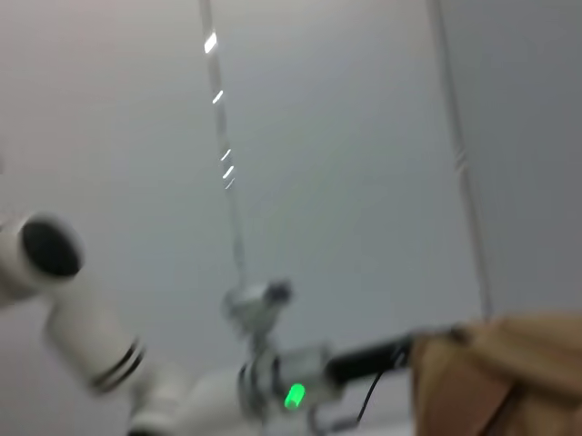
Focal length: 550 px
(1) Is pixel (181,187) more distant from the camera than 1.3 m? Write 1 for yes and 0 for no.
Solution: 0
(2) Is pixel (140,36) more distant from the camera than 0.5 m? Write 1 for yes and 0 for no.
Solution: 1
(3) Is pixel (19,194) more distant from the camera than 0.44 m? Write 1 for yes and 0 for no.
Solution: 1
(4) Is pixel (382,204) more distant from the camera than 0.4 m? Write 1 for yes and 0 for no.
Solution: 1
(5) Is pixel (547,155) more distant from the camera than 0.6 m? Write 1 for yes and 0 for no.
Solution: 1
